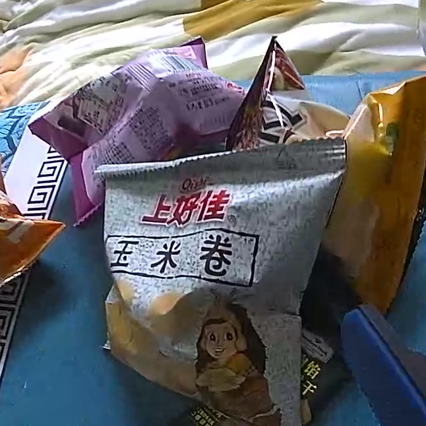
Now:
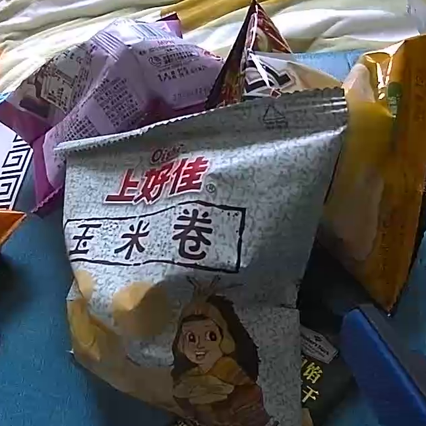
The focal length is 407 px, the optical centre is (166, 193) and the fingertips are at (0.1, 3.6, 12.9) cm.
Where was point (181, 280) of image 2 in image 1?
[206, 291]
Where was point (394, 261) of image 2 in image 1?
[386, 276]
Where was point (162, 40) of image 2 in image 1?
[190, 73]
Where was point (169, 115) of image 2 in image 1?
[196, 143]
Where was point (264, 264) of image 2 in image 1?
[272, 280]
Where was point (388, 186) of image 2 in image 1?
[382, 214]
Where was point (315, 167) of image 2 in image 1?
[316, 204]
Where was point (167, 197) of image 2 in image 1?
[195, 223]
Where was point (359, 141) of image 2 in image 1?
[357, 176]
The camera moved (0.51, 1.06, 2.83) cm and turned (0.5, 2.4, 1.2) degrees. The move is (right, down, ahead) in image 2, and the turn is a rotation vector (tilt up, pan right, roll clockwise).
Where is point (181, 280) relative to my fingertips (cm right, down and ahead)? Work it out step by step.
In image 1: (206, 291)
Lens distortion: too large to triangulate
Depth ≈ 11.2 cm
Right of the camera = (x − centre x) × depth ÷ focal length = (181 − 166) × 11.2 ÷ 407 = 0.4 cm
Down from the camera = (y − centre y) × depth ÷ focal length = (280 − 193) × 11.2 ÷ 407 = 2.4 cm
From the fingertips = (right, down, depth) − fingertips = (0.4, 2.4, 11.2) − (0.1, 3.6, 12.9) = (0.3, -1.2, -1.7) cm
Between the fingers? maybe
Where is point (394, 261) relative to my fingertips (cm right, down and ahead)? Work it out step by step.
In image 1: (386, 276)
Lens distortion: large, but it has little effect on this depth
With the camera's turn undone = (386, 276) rotated by (-0.5, -2.4, -1.2) degrees = (366, 274)
Parallax in x = 366 − 394 = -28 px
Pixels from centre = 366 − 166 = 200 px
Depth = (focal length × move right − pixels from centre × move ahead) ÷ parallax = (407 × 0.51 − 200 × 2.83) ÷ (-28) = (207.57 − 566) ÷ (-28) = -358.43 ÷ (-28) = 12.8 cm
Right of the camera ≈ 8.2 cm
Down from the camera ≈ 2.4 cm
From the fingertips = (right, down, depth) − fingertips = (8.2, 2.4, 12.8) − (0.1, 3.6, 12.9) = (8.1, -1.2, -0.1) cm
Between the fingers? no
